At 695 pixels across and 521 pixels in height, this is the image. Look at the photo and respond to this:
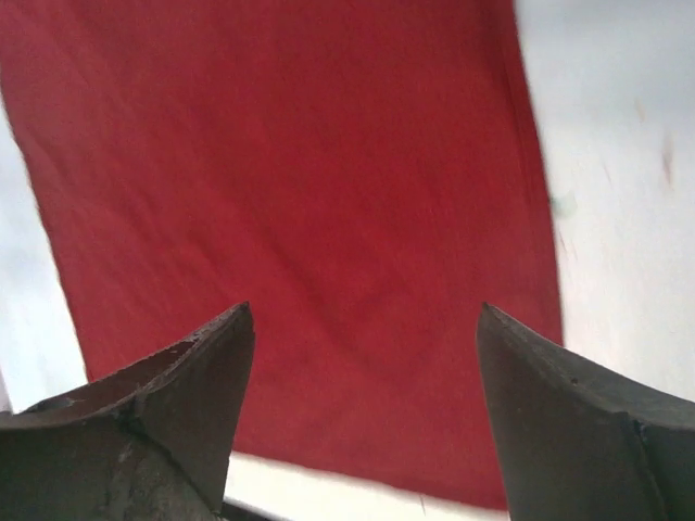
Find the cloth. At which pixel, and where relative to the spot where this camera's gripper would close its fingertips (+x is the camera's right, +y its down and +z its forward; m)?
[285,185], offset (-0.045, -0.065, 0.155)

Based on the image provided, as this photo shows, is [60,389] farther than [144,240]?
Yes

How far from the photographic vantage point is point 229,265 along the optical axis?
1.151 ft

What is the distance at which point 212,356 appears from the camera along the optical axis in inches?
4.34

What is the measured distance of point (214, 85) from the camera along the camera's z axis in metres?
0.32

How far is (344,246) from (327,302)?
0.04 metres

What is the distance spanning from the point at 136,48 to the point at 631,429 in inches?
15.51

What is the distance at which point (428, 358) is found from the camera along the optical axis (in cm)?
27.5

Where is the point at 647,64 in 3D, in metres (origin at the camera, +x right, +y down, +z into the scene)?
(0.123, -0.080, 0.184)

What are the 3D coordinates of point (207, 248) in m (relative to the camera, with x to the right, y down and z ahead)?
(-0.105, -0.009, 0.360)

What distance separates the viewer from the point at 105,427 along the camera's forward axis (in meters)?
0.07

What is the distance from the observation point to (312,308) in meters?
0.32

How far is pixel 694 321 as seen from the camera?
0.643 feet

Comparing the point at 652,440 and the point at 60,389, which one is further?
the point at 60,389

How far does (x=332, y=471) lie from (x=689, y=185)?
287mm

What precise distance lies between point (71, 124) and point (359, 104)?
301 mm

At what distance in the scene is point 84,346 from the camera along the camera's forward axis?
507 millimetres

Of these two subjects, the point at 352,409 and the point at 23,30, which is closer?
the point at 352,409
